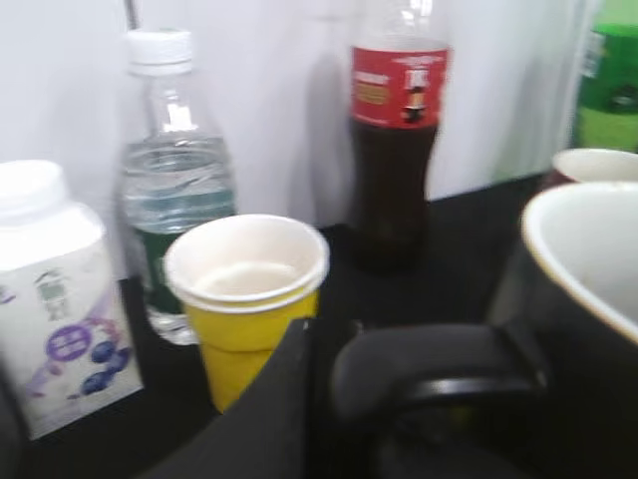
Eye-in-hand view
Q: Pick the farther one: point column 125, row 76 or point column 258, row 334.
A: point column 125, row 76
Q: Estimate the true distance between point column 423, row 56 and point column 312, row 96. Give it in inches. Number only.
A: 4.2
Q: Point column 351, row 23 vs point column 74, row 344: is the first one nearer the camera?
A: No.
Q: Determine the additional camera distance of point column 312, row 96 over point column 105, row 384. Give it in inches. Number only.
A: 4.8
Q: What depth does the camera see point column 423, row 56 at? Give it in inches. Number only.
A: 11.1
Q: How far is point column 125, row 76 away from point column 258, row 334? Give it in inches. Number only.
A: 7.6
